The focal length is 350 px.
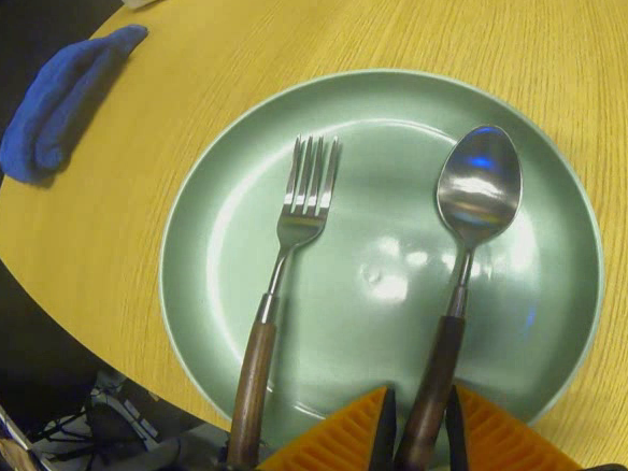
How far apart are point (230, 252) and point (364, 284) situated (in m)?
0.07

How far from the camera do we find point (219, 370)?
0.542ft

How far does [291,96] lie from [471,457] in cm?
19.3

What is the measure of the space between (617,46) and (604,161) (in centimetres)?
14.1

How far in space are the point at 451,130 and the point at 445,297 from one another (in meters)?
0.10

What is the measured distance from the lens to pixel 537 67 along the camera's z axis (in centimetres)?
17.4

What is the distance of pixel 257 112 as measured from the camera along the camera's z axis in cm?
17.5

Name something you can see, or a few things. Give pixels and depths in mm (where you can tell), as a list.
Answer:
- spoon (479, 185): 149 mm
- grey-green plate (216, 174): 184 mm
- blue cloth (60, 104)
- fork (302, 201): 182 mm

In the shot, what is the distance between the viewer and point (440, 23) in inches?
8.15

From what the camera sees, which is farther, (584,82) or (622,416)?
(584,82)

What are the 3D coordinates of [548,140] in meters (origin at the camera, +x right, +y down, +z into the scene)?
(0.102, -0.053, 0.129)

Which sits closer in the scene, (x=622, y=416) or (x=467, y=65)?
(x=622, y=416)

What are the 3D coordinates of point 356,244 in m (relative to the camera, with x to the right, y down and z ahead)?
(0.021, 0.005, 0.172)

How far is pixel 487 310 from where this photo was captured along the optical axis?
5.69 inches

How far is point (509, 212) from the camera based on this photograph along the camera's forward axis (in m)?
0.14

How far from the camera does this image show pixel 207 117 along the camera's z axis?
23.7 cm

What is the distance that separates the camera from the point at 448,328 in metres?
0.14

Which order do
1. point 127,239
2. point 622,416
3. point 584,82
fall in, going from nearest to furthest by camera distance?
point 622,416 < point 584,82 < point 127,239
